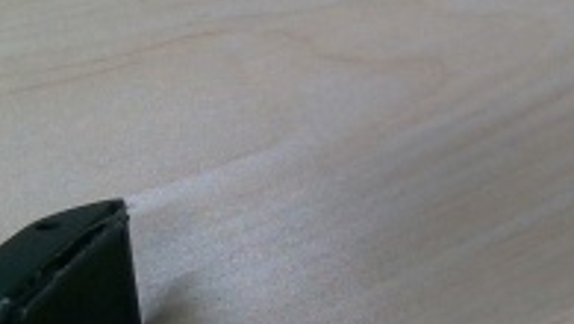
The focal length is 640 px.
Q: What's the camera's distance to the surface at (x=337, y=75)? No need to be exact.
A: About 0.12 meters.
Q: Which object has the greater depth, the surface at (x=566, y=293) or the surface at (x=80, y=142)?
A: The surface at (x=80, y=142).
Q: I'd like the distance from the camera to the surface at (x=478, y=119). No need to be exact.
A: About 0.11 meters.
Q: Could you tell me how far apart the surface at (x=425, y=113) and the surface at (x=337, y=75) really are? No need to be exact.
A: About 0.02 meters.
